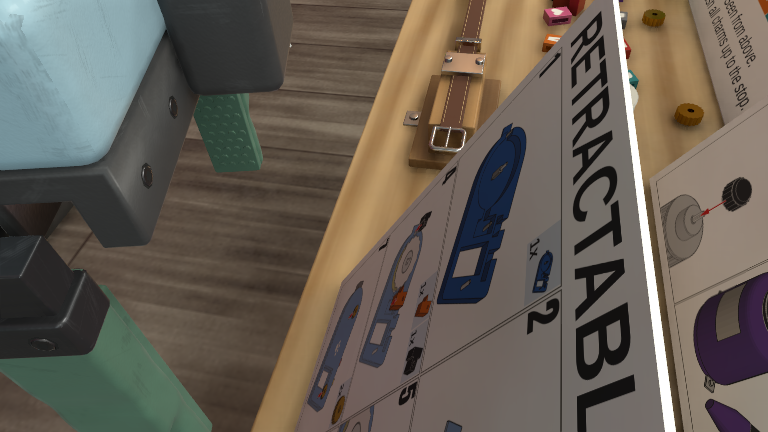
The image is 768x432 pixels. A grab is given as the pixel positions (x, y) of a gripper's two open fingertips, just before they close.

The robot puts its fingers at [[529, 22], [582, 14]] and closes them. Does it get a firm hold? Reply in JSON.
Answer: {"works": false, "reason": "blocked"}

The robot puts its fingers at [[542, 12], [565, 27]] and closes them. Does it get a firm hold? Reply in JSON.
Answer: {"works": true}

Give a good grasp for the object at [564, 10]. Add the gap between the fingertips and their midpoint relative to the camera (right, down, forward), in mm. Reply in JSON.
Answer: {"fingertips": [[541, 9], [557, 31]], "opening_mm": 58, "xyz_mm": [216, -255, 714]}

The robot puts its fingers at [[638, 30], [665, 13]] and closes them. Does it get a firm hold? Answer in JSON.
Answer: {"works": true}

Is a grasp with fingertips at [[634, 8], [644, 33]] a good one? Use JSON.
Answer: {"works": false, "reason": "slips"}

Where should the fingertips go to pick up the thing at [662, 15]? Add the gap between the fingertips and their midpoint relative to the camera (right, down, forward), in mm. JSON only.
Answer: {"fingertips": [[633, 18], [672, 25]], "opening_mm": 47, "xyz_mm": [342, -247, 697]}

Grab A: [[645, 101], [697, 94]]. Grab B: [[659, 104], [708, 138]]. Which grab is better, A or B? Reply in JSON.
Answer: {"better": "B", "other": "misses"}

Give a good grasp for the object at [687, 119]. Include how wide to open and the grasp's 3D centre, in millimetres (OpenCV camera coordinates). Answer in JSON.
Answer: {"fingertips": [[663, 112], [711, 126]], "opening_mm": 48, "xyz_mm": [315, -101, 569]}

